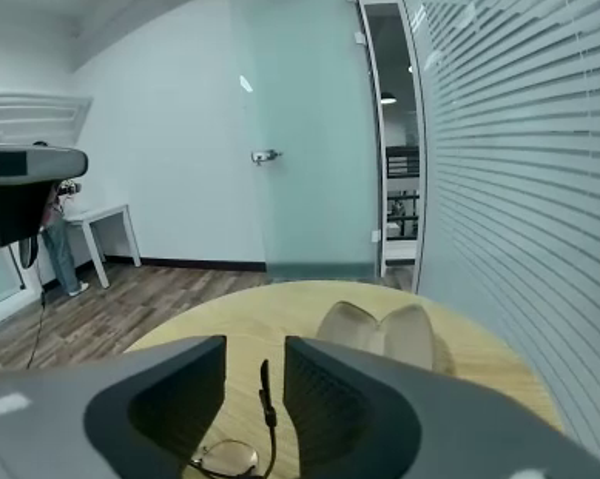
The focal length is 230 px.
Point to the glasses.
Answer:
(235, 458)

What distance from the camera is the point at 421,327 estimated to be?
26.5cm

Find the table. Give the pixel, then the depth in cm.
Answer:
(241, 311), 40.4 cm

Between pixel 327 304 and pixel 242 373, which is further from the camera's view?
pixel 327 304

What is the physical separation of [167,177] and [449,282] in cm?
211.6

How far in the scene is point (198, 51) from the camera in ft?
4.600

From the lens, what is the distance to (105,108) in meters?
1.647

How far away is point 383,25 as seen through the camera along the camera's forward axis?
1.508 meters

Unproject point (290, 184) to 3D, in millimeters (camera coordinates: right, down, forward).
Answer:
(-62, -407, 1682)

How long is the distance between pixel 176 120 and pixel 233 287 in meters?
1.496

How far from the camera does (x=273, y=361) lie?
0.979 feet

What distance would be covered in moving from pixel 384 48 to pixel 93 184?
3286 mm

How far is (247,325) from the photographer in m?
0.368

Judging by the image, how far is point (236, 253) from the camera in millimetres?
1987

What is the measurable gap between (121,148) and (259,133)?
58.82 inches

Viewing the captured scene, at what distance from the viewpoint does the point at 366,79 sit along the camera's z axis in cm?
135.7

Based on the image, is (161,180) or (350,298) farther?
(161,180)

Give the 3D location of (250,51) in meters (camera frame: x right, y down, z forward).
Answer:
(-0.304, -1.360, 1.359)

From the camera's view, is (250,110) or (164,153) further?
(164,153)
